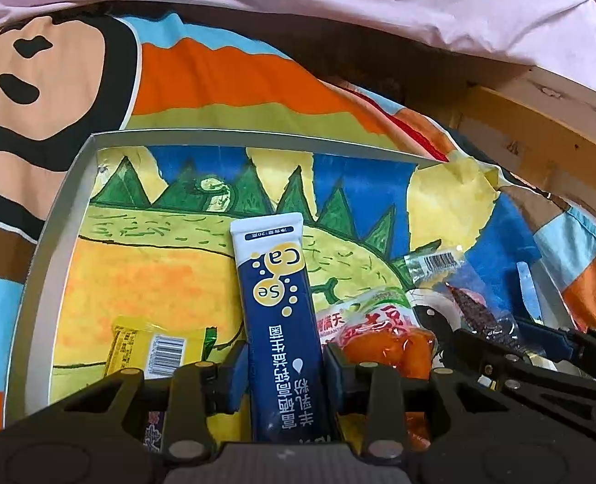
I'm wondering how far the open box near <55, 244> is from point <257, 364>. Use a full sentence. Point <257, 364> and the open box near <55, 244> are 138 mm apart.
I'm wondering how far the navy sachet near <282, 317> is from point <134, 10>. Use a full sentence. Point <134, 10> and the navy sachet near <282, 317> are 378 mm apart.
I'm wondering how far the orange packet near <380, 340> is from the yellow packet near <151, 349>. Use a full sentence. The yellow packet near <151, 349> and the orange packet near <380, 340> are 116 mm apart.
